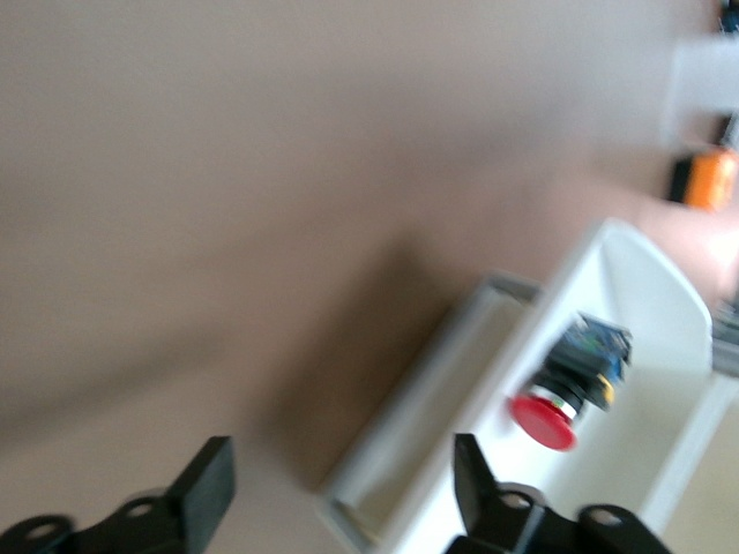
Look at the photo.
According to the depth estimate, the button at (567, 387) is 13 inches from the camera.
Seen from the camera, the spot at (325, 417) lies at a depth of 15 inches.
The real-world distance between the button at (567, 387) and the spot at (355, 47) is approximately 11 inches.
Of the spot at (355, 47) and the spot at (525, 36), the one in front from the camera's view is the spot at (355, 47).
